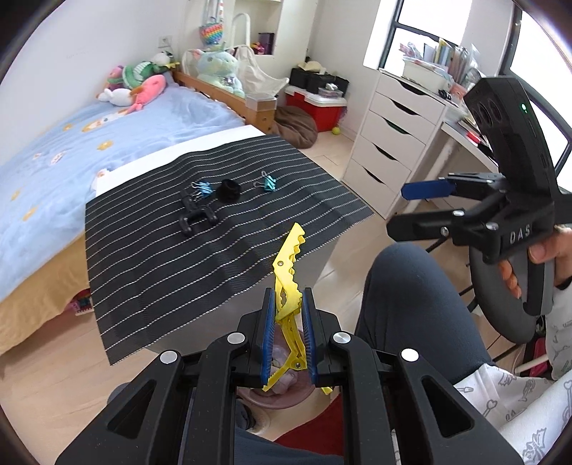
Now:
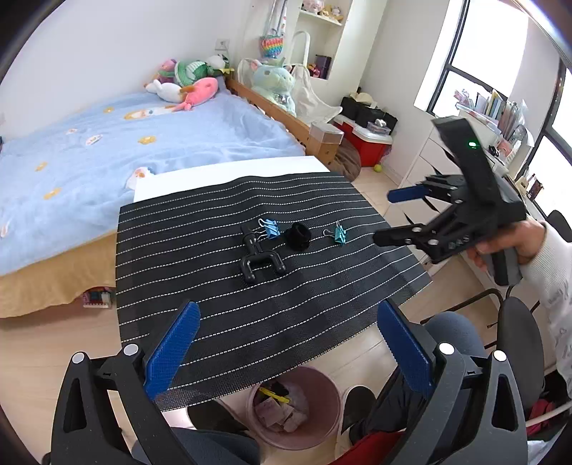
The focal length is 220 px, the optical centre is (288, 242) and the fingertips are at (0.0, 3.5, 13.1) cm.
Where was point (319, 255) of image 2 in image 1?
[250, 203]
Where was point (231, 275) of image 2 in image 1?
[173, 232]
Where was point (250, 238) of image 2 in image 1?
[187, 199]
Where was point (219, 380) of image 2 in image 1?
[167, 319]
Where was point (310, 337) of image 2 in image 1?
[242, 270]
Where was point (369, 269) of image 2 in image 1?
[300, 208]
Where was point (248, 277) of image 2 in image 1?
[185, 230]
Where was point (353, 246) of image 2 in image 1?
[283, 192]
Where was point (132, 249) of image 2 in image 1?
[97, 233]
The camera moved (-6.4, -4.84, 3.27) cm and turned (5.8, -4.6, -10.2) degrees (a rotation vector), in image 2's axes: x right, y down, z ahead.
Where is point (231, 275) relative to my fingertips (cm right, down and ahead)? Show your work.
In image 1: (173, 232)
Lens distortion: too large to triangulate
Estimated depth ≈ 24.6 cm
Right of the camera ≈ -6.6 cm
Down from the camera ≈ 3.7 cm
Offset = (right, down, depth) - fingertips = (-6.6, 3.7, 24.6) - (0.0, 3.5, 13.1) = (-6.6, 0.2, 11.5) cm
Between the fingers? no
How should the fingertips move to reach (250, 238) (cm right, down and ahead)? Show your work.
In image 1: (187, 199)
Lens distortion: too large to triangulate
Estimated depth ≈ 27.0 cm
Right of the camera = (x - centre x) · depth / focal length = (250 - 288) · 27.0 / 220 = -4.7 cm
Down from the camera = (y - centre y) · depth / focal length = (238 - 242) · 27.0 / 220 = -0.5 cm
Offset = (right, down, depth) - fingertips = (-4.7, -0.5, 27.0) - (0.0, 3.5, 13.1) = (-4.7, -4.0, 13.9) cm
Between the fingers? no
